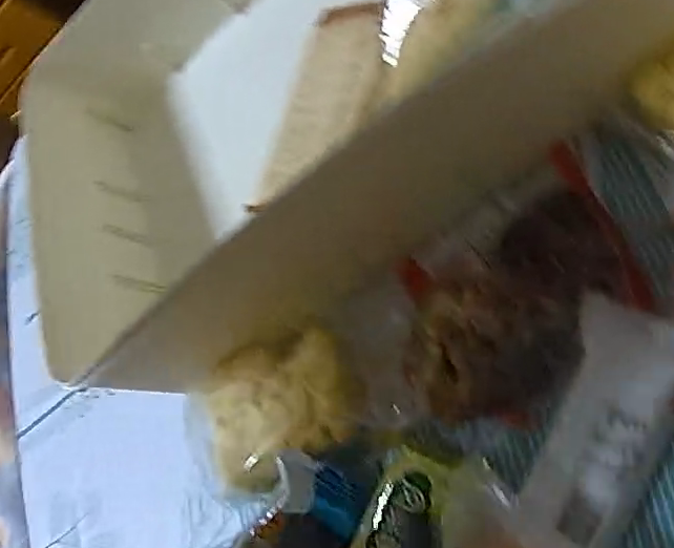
depth to the spot at 4,449 (m): 0.602
camera depth of the spot at 561,519 (m): 0.175
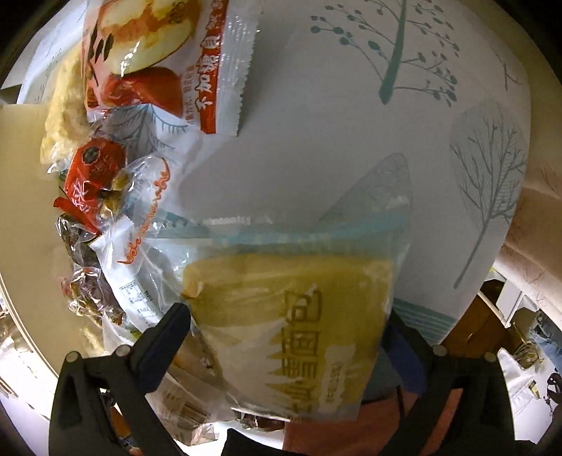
depth to the spot at 317,353 (m): 0.090
camera depth of the spot at 255,224 (m): 0.095
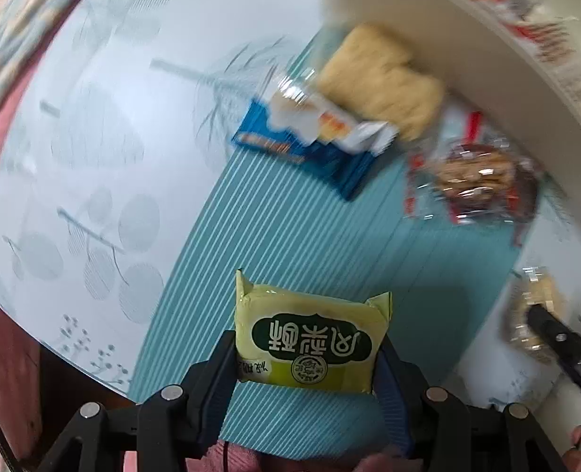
depth to the spot at 155,42 (m): 0.142
camera depth of the spot at 442,369 (m): 0.187
